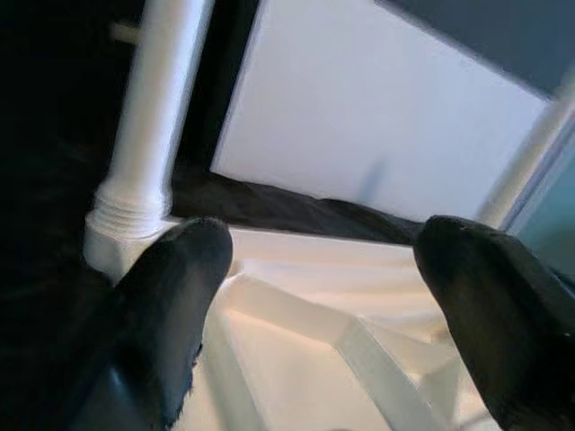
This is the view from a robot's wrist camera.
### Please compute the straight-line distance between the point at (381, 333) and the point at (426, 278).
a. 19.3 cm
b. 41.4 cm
a. 19.3 cm

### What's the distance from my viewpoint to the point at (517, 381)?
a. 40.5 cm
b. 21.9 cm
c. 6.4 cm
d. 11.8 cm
c. 6.4 cm

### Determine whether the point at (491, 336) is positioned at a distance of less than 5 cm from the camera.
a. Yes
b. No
b. No

